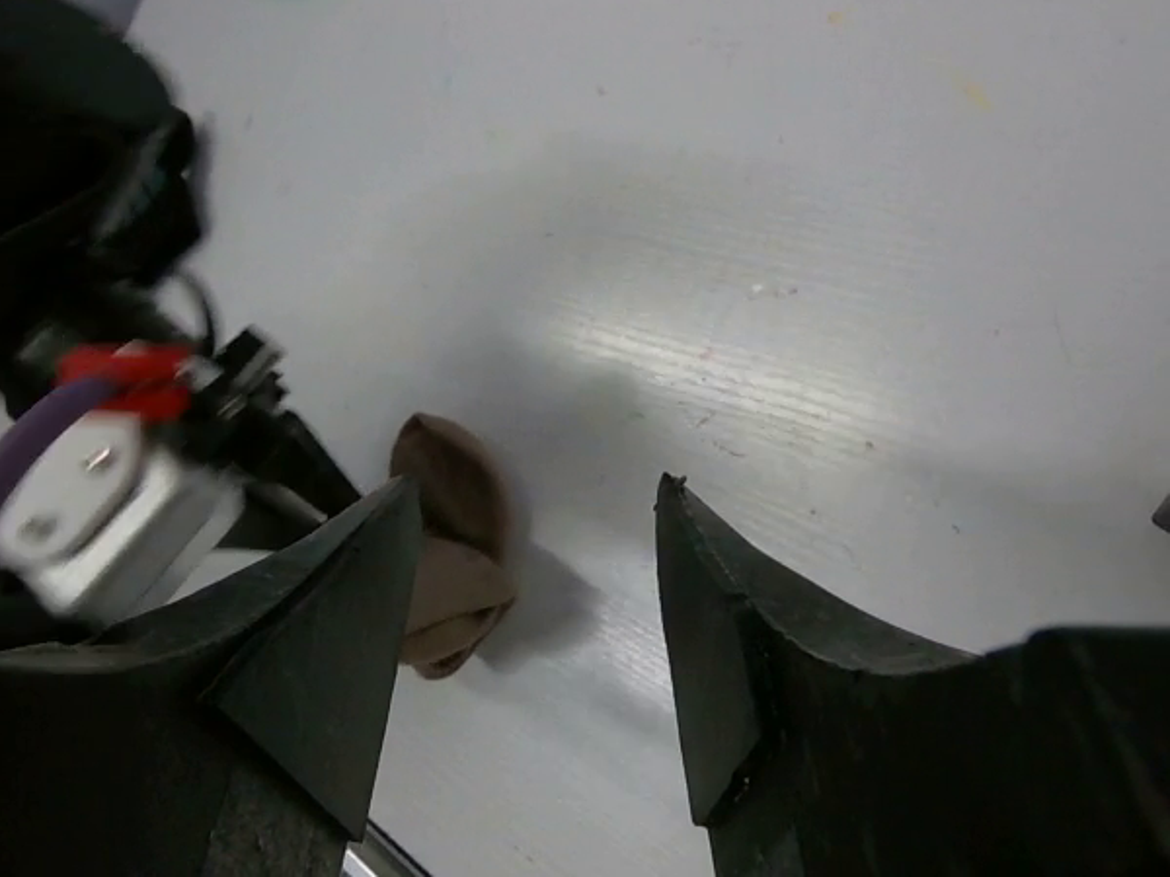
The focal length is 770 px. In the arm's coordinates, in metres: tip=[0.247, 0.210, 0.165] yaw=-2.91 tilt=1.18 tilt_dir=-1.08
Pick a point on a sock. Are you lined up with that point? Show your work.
Sock: pixel (453, 548)
Going straight down, the gripper lands at: (777, 542)
Gap right in the image: about -0.122 m
Gap up in the image: about -0.001 m
Image right, in the arm's axes = (cos(yaw), sin(yaw)) = (cos(-2.91), sin(-2.91)) = (-0.973, -0.230)
Image up, in the arm's axes = (-sin(yaw), cos(yaw)) = (0.230, -0.973)
Move = gap right * image right + gap up * image up = -0.122 * (-0.973, -0.230) + (-0.001) * (0.230, -0.973) = (0.118, 0.029) m
New position = tip + move = (0.247, 0.210) + (0.118, 0.029) = (0.365, 0.239) m
Length of the move = sqrt(0.118^2 + 0.029^2) = 0.122 m
Lined up (within 0.02 m)? 0.122 >= 0.02, so no
